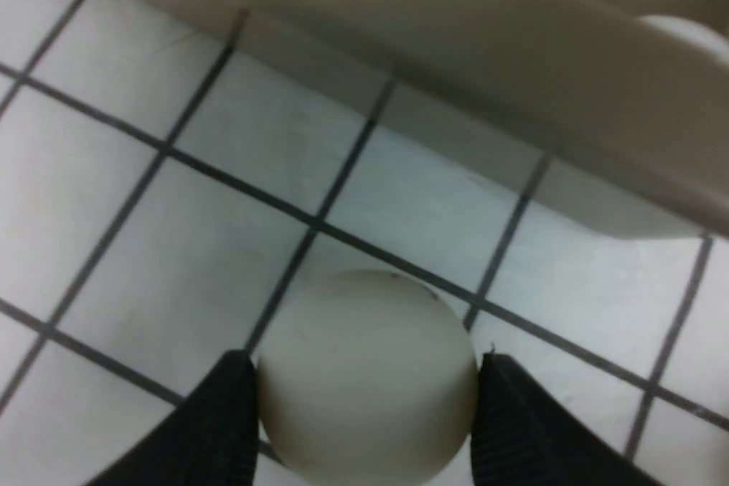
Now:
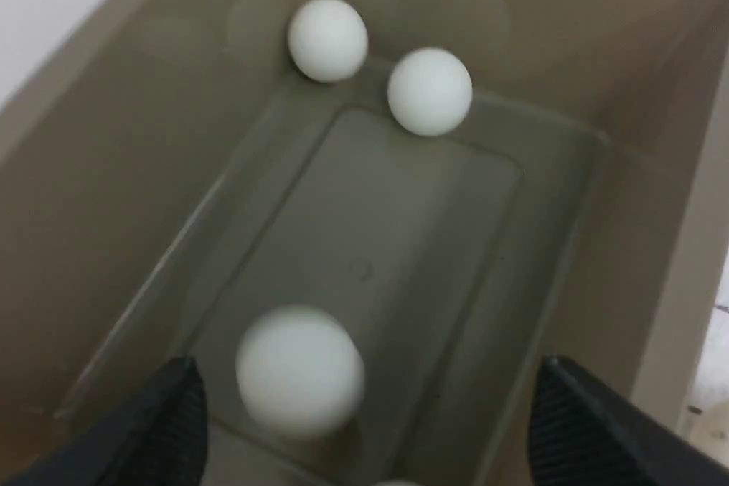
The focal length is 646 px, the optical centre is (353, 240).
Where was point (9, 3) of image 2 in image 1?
out of view
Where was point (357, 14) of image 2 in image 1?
out of view
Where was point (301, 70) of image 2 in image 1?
out of view
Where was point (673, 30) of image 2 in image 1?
out of view
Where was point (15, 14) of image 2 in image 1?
out of view
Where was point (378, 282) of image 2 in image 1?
out of view
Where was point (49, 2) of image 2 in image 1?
out of view
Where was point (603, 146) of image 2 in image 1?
out of view
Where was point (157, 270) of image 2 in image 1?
out of view
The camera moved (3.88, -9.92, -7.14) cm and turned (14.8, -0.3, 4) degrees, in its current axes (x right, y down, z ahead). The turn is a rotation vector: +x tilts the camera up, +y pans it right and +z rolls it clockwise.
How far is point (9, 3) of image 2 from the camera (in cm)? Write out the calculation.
Same point in image 1: out of view, so can't triangulate
Estimated depth ≈ 37.9 cm
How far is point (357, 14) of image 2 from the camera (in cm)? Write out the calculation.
Same point in image 1: out of view, so can't triangulate
Estimated depth ≈ 31.9 cm
